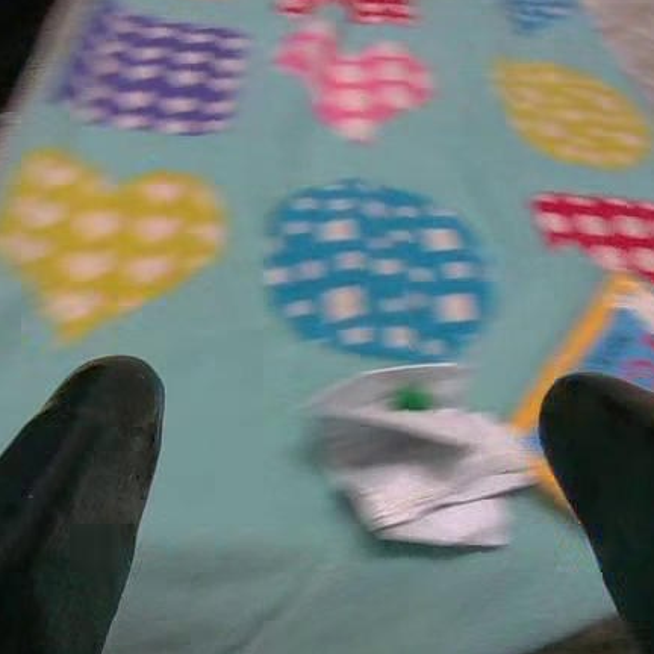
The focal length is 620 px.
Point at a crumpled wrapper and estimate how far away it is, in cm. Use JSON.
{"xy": [421, 459], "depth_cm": 25.5}
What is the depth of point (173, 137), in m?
0.392
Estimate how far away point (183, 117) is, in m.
0.406
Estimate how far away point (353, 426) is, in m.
0.266
